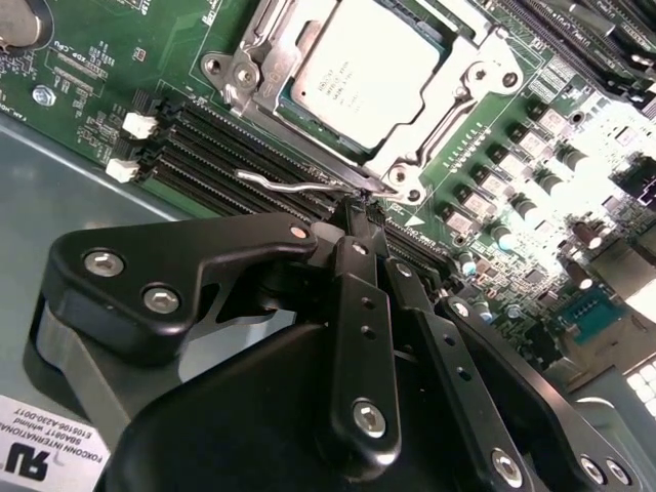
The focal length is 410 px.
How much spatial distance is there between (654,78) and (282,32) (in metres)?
0.126

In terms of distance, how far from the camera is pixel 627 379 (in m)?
0.173

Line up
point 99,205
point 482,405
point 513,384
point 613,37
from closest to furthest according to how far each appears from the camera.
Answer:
point 482,405 < point 513,384 < point 613,37 < point 99,205

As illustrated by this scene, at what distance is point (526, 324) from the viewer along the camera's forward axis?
209mm

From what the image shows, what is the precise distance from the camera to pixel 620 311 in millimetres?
188

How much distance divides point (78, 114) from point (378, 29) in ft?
0.398

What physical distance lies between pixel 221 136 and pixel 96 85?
51mm

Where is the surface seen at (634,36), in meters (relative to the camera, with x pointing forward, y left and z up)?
(0.137, -0.105, 0.071)

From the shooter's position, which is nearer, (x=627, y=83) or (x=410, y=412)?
(x=410, y=412)

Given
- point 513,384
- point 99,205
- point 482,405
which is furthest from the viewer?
point 99,205

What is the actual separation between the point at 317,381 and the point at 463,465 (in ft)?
0.091

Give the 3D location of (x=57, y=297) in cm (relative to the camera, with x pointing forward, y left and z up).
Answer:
(6.8, 4.6, -0.9)

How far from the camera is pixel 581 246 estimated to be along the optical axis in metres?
0.184

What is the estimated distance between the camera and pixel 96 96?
15.7 cm

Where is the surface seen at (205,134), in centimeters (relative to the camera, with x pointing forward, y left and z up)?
(16.0, 4.8, 4.3)

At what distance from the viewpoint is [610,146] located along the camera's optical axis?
0.160m

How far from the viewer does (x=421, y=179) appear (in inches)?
6.72

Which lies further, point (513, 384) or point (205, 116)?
point (205, 116)

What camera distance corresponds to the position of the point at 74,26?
145 mm

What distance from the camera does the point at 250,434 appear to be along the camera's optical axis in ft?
0.198

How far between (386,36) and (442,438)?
0.403 feet

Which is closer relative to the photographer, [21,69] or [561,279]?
[21,69]

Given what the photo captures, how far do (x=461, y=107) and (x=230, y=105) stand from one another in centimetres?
8.7
